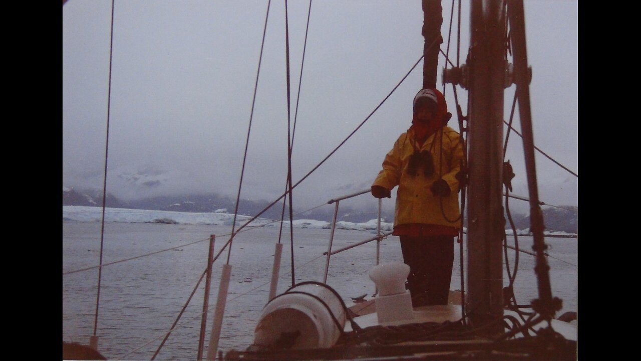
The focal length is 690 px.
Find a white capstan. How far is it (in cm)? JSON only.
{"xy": [391, 292], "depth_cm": 457.0}
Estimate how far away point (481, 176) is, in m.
4.420
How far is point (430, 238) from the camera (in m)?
5.407
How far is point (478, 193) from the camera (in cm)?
442.3
